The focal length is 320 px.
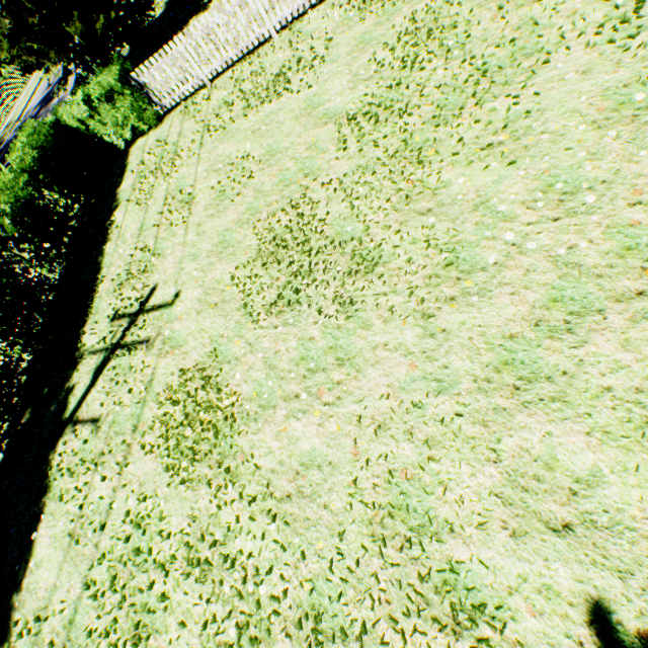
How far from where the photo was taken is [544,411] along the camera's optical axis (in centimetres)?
323

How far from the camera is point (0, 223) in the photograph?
314 inches

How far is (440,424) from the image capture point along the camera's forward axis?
140 inches

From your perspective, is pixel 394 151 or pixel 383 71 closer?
pixel 394 151

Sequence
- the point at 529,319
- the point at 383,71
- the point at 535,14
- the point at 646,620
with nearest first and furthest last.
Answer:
the point at 646,620 < the point at 529,319 < the point at 535,14 < the point at 383,71

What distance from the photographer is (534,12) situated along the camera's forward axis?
5.44 m

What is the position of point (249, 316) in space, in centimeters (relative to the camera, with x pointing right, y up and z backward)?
(-125, 13, -545)

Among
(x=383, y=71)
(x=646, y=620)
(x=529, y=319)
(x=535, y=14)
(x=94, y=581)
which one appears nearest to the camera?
(x=646, y=620)

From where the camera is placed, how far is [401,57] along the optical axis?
6.56m

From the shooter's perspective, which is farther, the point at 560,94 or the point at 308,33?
the point at 308,33

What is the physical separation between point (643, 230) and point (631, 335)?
4.05 feet

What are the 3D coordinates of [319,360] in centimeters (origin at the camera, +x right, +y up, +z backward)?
(-6, -52, -459)

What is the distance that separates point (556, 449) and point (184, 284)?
6.61 m

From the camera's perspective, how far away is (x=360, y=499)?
11.7ft

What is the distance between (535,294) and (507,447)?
5.68 ft

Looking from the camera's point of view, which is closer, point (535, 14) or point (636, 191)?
point (636, 191)

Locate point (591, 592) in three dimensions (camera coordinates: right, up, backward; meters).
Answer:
(2.17, -2.17, -2.62)

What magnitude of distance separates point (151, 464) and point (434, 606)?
441 cm

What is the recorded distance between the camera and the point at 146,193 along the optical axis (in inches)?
363

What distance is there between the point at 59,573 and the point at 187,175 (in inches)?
341

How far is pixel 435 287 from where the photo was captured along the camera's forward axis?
4.26m

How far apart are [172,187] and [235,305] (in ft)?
16.6

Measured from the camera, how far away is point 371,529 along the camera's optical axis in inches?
137
